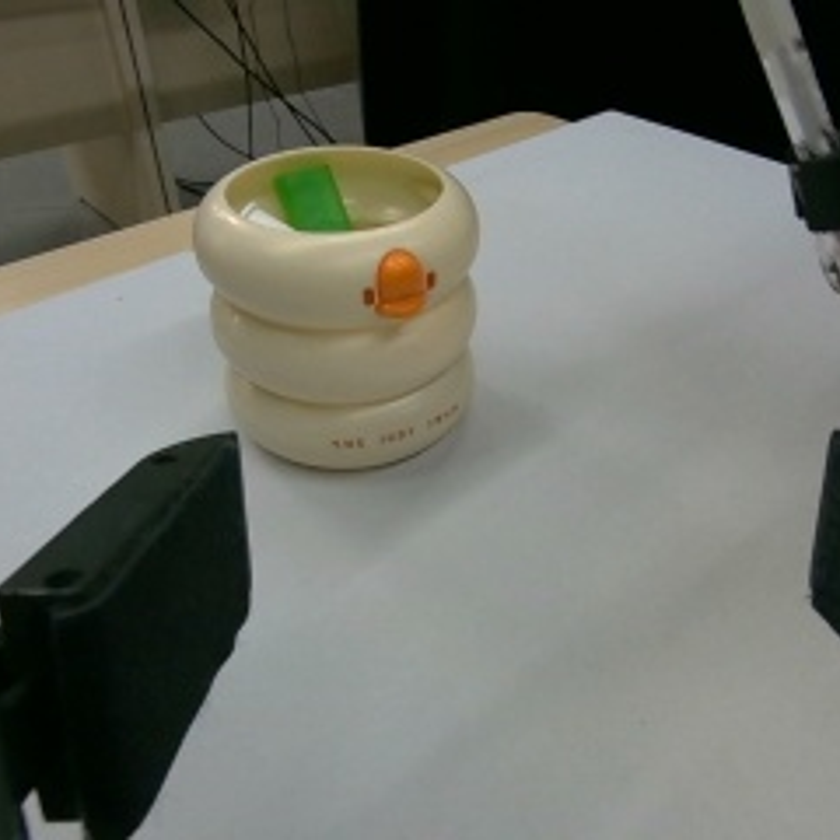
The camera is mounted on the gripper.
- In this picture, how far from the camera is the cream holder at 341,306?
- 0.243 metres
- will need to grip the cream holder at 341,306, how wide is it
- 0.094 metres
